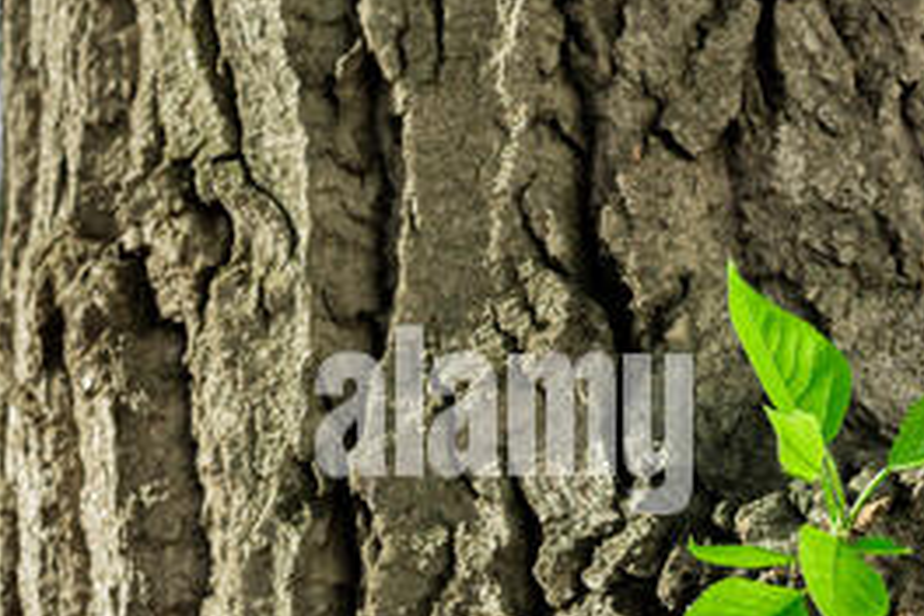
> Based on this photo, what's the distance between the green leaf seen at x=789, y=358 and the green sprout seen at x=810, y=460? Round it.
roughly 3 cm
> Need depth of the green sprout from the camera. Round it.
roughly 65 cm
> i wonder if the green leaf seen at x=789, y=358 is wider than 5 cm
no
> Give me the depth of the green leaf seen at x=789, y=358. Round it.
roughly 66 cm
